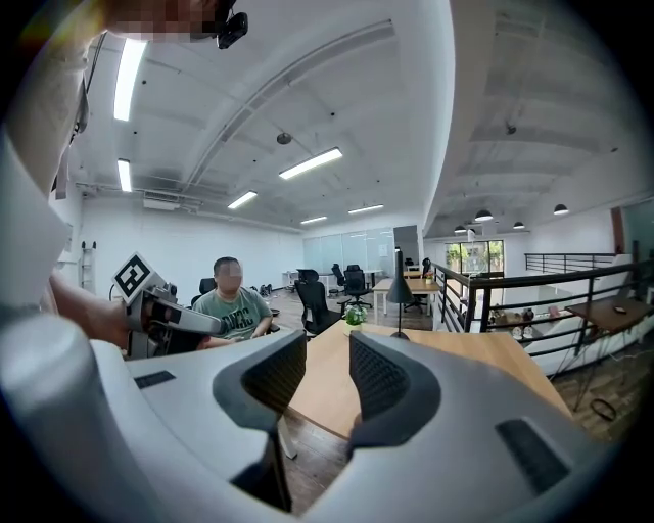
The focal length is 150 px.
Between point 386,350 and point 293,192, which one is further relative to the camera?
point 293,192

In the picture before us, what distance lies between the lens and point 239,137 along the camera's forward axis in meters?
2.27

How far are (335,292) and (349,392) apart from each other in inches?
187.64

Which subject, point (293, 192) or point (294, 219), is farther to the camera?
point (294, 219)

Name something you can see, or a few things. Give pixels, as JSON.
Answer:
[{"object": "table", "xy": [460, 353]}]

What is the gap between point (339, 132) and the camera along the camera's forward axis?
2493 millimetres

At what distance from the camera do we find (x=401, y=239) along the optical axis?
5.56 meters

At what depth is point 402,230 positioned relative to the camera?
5.52 m

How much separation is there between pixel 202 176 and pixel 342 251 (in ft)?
17.52

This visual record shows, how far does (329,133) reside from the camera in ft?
8.24

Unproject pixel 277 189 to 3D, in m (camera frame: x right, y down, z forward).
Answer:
(-1.696, -2.301, 4.700)

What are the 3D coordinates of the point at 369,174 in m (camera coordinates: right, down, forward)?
(1.191, -2.478, 4.082)

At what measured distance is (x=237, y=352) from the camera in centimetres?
6.3

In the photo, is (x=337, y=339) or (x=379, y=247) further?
(x=379, y=247)

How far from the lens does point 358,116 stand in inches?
82.86

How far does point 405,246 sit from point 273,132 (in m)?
5.44

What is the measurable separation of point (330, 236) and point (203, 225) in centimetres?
475.2

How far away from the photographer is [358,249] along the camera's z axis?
6.08 meters
